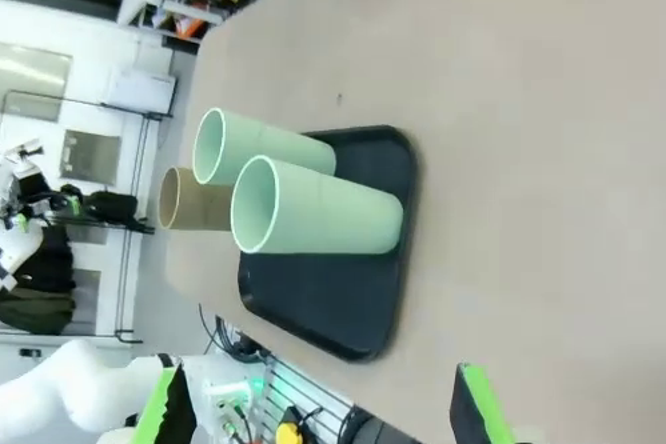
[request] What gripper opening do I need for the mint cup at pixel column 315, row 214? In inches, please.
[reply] It's about 2.9in across.
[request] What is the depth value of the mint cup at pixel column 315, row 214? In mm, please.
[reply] The depth is 412mm.
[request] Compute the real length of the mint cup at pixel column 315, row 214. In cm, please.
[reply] It comes to about 17.2cm.
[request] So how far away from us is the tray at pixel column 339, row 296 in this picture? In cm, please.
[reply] About 56.4cm.
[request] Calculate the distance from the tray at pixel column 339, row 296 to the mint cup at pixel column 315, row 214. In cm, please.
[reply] 17.7cm or so.
